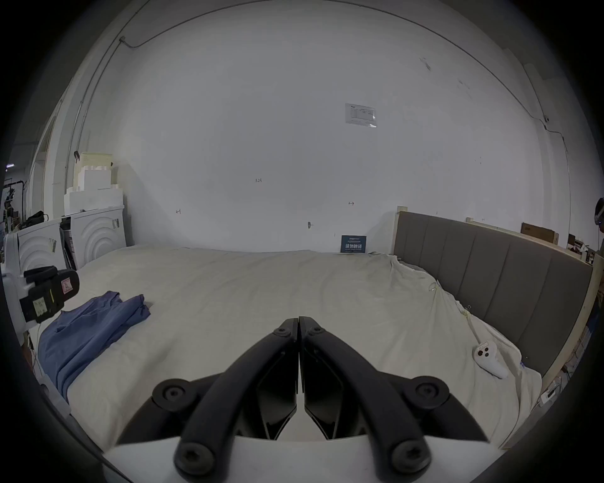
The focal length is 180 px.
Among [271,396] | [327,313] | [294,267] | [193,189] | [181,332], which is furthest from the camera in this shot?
[193,189]

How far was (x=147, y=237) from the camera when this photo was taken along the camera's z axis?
1.159 metres

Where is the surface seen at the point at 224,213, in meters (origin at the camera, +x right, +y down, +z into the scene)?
(-0.528, -0.194, 1.130)

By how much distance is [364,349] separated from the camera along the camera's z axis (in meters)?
0.361

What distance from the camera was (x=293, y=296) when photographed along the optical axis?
0.597 m

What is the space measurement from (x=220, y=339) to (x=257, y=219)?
34.13 inches

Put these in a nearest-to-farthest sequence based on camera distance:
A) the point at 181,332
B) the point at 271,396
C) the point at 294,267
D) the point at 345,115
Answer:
the point at 271,396
the point at 181,332
the point at 294,267
the point at 345,115

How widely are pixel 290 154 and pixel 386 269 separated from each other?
0.883 metres

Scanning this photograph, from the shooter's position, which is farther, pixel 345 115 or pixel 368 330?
pixel 345 115

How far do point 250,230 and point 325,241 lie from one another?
0.499 m

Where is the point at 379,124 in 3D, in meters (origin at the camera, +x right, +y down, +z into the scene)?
(0.538, -0.813, 0.995)

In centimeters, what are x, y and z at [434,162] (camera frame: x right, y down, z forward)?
(101.7, -61.1, 104.6)

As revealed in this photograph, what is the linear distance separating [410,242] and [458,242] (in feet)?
1.195

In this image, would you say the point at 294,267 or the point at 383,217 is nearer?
the point at 294,267

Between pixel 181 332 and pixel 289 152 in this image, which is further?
pixel 289 152

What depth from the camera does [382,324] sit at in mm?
444

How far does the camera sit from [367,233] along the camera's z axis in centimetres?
117.0

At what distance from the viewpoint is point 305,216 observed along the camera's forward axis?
114.2 cm

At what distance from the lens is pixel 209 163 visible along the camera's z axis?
3.444 feet

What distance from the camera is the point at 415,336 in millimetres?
372

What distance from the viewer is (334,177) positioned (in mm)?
1087

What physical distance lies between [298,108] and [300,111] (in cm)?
2.7

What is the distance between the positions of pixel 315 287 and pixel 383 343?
1.111 feet
